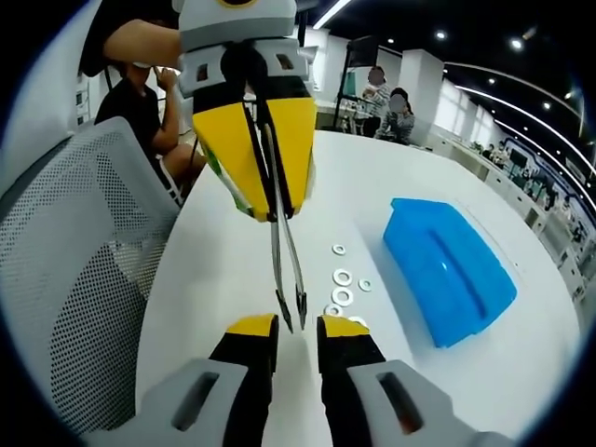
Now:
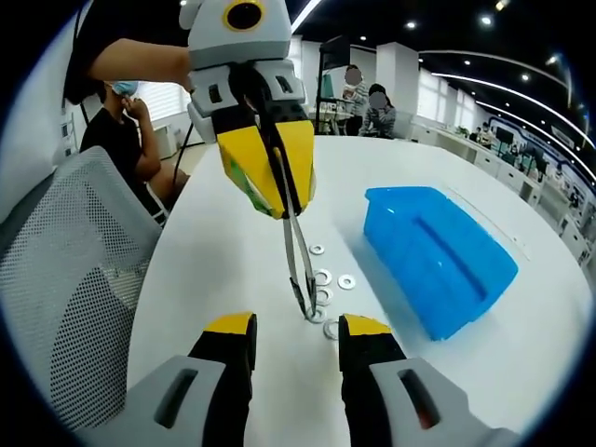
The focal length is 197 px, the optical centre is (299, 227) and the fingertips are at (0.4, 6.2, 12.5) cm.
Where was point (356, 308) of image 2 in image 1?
[371, 310]
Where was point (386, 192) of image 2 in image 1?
[408, 203]
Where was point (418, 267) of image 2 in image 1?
[430, 279]
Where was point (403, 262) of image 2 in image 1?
[417, 272]
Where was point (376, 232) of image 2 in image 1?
[395, 240]
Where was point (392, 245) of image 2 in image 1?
[409, 255]
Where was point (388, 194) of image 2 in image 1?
[410, 205]
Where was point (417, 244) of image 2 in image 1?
[430, 257]
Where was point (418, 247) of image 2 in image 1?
[431, 260]
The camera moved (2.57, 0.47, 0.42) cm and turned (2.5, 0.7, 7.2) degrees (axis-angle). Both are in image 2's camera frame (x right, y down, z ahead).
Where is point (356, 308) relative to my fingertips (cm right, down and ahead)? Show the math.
In image 1: (371, 310)
Lens distortion: too large to triangulate
Depth: about 14.7 cm
Right of the camera: about 4.7 cm
Down from the camera: about 6.7 cm
Offset = (right, down, depth) - fingertips = (4.7, 6.7, 14.7) - (0.4, 6.2, 12.5) = (4.3, 0.5, 2.2) cm
Between the fingers? no
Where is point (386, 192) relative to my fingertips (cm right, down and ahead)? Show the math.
In image 1: (408, 203)
Lens distortion: too large to triangulate
Depth: about 20.4 cm
Right of the camera: about 9.8 cm
Down from the camera: about -3.9 cm
Offset = (right, down, depth) - fingertips = (9.8, -3.9, 20.4) - (0.4, 6.2, 12.5) = (9.4, -10.1, 7.9) cm
Between the fingers? no
